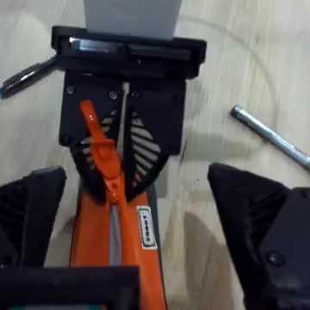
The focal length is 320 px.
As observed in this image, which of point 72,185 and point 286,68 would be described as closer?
point 72,185

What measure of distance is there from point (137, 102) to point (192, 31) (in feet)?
0.690

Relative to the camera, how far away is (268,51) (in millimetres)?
388

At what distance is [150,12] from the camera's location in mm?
181

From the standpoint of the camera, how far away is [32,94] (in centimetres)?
34.1

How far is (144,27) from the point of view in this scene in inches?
7.52

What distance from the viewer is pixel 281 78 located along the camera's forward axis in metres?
0.379

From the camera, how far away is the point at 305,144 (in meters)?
0.359

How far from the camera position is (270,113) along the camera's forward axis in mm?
365

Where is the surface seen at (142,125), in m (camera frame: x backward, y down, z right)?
(-0.222, -0.021, -0.009)

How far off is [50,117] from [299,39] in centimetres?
31.4

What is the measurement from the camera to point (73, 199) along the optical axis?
1.033 feet

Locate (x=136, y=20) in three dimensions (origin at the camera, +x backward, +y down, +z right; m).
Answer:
(-0.187, -0.081, -0.011)

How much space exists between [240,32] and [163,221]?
248 mm

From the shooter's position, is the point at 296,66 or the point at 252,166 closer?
the point at 252,166

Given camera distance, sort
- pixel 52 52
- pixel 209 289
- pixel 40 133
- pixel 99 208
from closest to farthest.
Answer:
pixel 99 208, pixel 209 289, pixel 40 133, pixel 52 52

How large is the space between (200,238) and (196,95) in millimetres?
156
